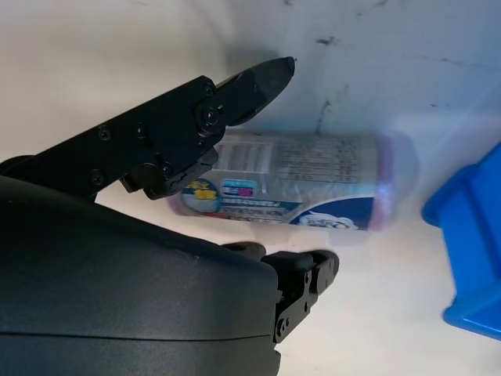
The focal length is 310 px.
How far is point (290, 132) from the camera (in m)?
0.172
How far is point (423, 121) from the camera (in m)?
0.155
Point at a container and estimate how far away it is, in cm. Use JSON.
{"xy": [297, 184], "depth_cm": 14.5}
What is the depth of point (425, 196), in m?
0.188
